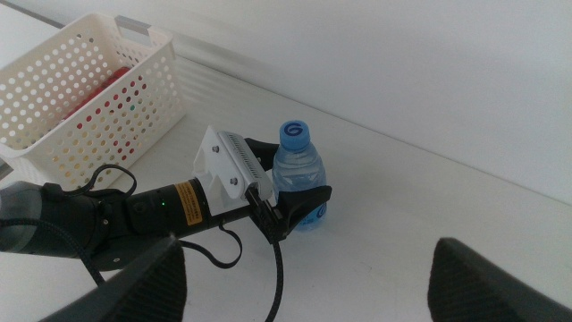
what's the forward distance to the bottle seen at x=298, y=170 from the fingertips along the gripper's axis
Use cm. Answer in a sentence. Depth-wise, along the approach, the bottle seen at x=298, y=170 lies in front of the fingers by 30.8 centimeters.
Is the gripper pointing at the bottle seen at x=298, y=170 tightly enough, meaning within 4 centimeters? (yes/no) No.
